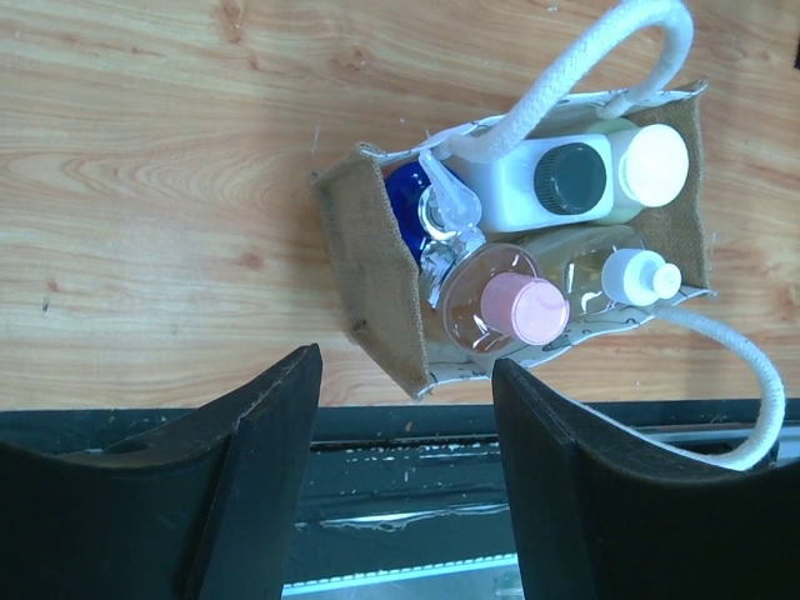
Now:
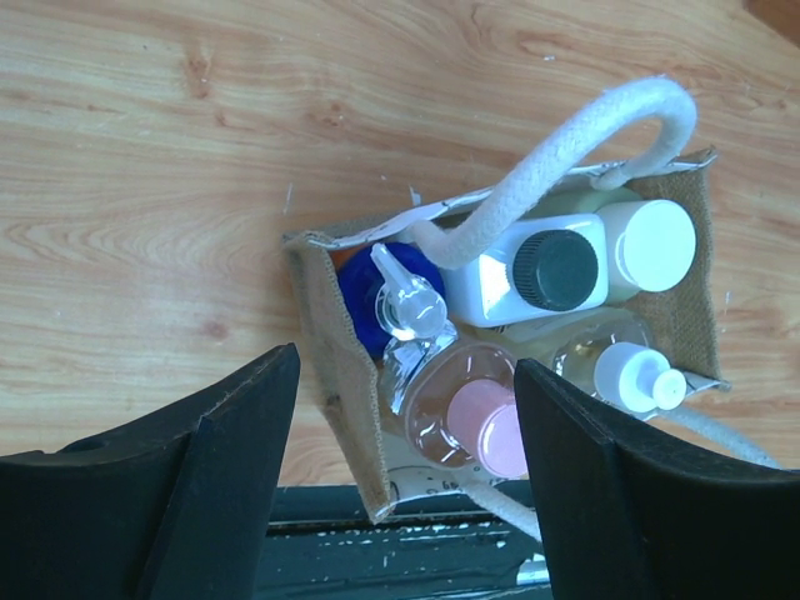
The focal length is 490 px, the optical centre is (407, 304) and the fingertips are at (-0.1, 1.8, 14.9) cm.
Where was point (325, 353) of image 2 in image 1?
[356, 276]
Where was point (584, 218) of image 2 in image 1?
[594, 136]
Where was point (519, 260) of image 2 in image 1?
[539, 170]
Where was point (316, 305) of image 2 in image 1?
[355, 223]
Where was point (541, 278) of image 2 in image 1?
[559, 184]
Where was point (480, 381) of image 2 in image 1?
[507, 273]
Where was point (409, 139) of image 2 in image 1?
[425, 84]
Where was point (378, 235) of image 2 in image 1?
[420, 148]
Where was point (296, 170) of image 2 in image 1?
[323, 112]
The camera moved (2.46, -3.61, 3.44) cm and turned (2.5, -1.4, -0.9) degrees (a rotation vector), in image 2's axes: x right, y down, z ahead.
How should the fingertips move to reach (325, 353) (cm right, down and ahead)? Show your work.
Same point in image 1: (356, 276)
Lens distortion: small
Corrected for the turn = (356, 276) rotated by (-2.5, 1.4, 0.9) degrees = (368, 297)
Parallax in y = 297 - 353 = -56 px
Pixels from centre = 297 - 304 = -7 px
Depth = (focal length · move down - pixels from centre · move ahead) / parallax = (490 · (-3.61) - (-7) · 3.44) / (-56) = (-1768.9 - (-24.08)) / (-56) = -1744.82 / (-56) = 31.2 cm
Right of the camera = (x - centre x) · depth / focal length = (325 - 407) · 31.2 / 490 = -5.2 cm
Down from the camera = (y - centre y) · depth / focal length = (353 - 304) · 31.2 / 490 = 3.1 cm
From the fingertips = (right, down, depth) - fingertips = (-5.2, 3.1, 31.2) - (-0.1, 1.8, 14.9) = (-5.1, 1.3, 16.3) cm
If I closed now, would that point be between the fingertips? no
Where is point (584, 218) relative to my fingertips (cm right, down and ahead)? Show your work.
Same point in image 1: (594, 136)
Lens distortion: small
Corrected for the turn = (594, 136) rotated by (-2.5, 1.4, 0.9) degrees = (608, 161)
Parallax in y = 161 - 218 = -57 px
Pixels from centre = 161 - 304 = -143 px
Depth = (focal length · move down - pixels from centre · move ahead) / parallax = (490 · (-3.61) - (-143) · 3.44) / (-57) = (-1768.9 - (-491.92)) / (-57) = -1276.98 / (-57) = 22.4 cm
Right of the camera = (x - centre x) · depth / focal length = (584 - 407) · 22.4 / 490 = 8.1 cm
Down from the camera = (y - centre y) · depth / focal length = (218 - 304) · 22.4 / 490 = -3.9 cm
From the fingertips = (right, down, depth) - fingertips = (8.1, -3.9, 22.4) - (-0.1, 1.8, 14.9) = (8.2, -5.7, 7.5) cm
If I closed now, would that point be between the fingertips? no
